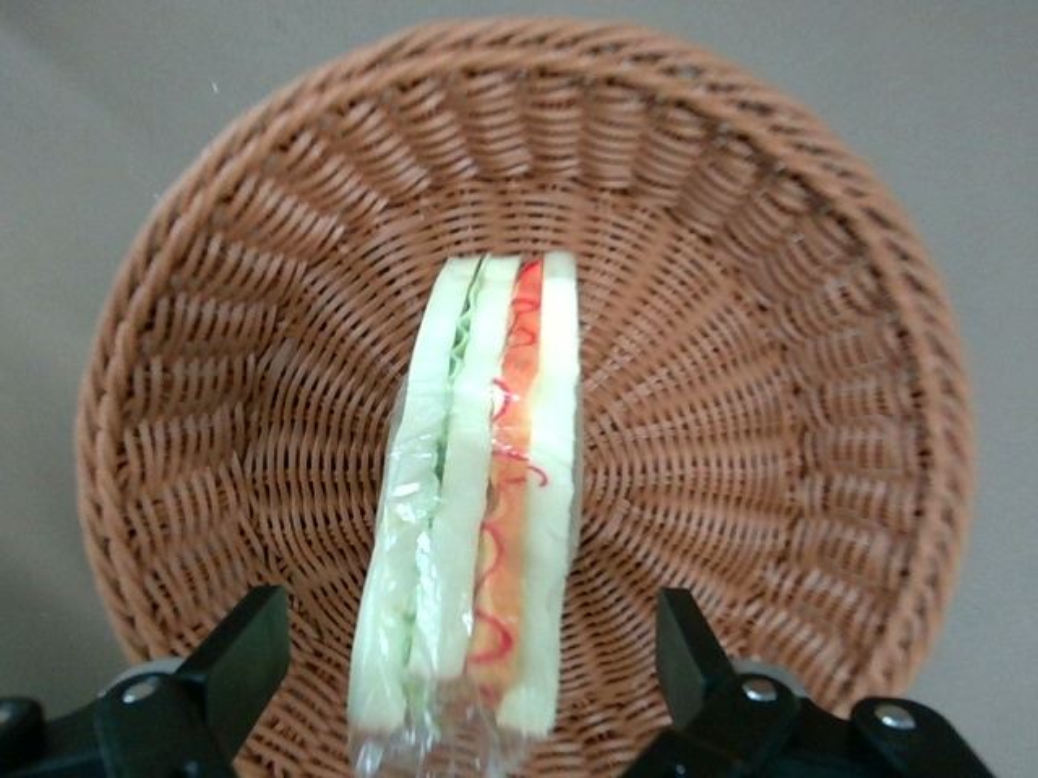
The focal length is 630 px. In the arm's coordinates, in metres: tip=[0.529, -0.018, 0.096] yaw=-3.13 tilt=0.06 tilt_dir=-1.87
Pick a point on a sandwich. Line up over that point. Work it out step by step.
Sandwich: at (477, 501)
Spot straight below the gripper: (476, 598)
Gap right in the picture ≈ 0.001 m
Gap up in the picture ≈ 0.027 m
Picture right, in the arm's axes = (cos(yaw), sin(yaw)) = (cos(-3.13), sin(-3.13)) = (-1.000, -0.012)
Picture up, in the arm's axes = (-sin(yaw), cos(yaw)) = (0.012, -1.000)
Move = gap right · picture right + gap up · picture up = 0.001 · (-1.000, -0.012) + 0.027 · (0.012, -1.000) = (-0.001, -0.027) m
Goal = tip + move = (0.529, -0.018) + (-0.001, -0.027) = (0.528, -0.045) m
Distance to move = √((-0.001)² + (-0.027)²) = 0.027 m
Lined up to begin with (within 0.02 m)? 0.027 ≥ 0.02, so no
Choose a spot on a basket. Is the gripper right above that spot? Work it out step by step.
Basket: at (779, 326)
Spot straight below the gripper: (476, 598)
Gap right in the picture ≈ 0.113 m
Gap up in the picture ≈ 0.070 m
Picture right, in the arm's axes = (cos(yaw), sin(yaw)) = (cos(-3.13), sin(-3.13)) = (-1.000, -0.012)
Picture up, in the arm's axes = (-sin(yaw), cos(yaw)) = (0.012, -1.000)
Move = gap right · picture right + gap up · picture up = 0.113 · (-1.000, -0.012) + 0.070 · (0.012, -1.000) = (-0.112, -0.071) m
Goal = tip + move = (0.529, -0.018) + (-0.112, -0.071) = (0.417, -0.089) m
Distance to move = √((-0.112)² + (-0.071)²) = 0.133 m
Lined up (within 0.02 m)? 0.133 ≥ 0.02, so no
